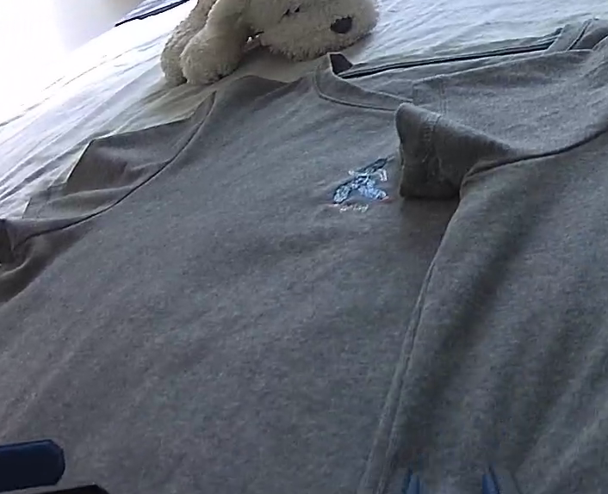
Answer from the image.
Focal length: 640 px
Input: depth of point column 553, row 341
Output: 17.7 cm
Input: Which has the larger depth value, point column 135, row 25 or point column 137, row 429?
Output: point column 135, row 25
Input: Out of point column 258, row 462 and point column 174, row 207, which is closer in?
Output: point column 258, row 462
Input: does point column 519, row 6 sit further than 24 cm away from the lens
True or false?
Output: true
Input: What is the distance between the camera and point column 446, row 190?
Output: 27.9 cm
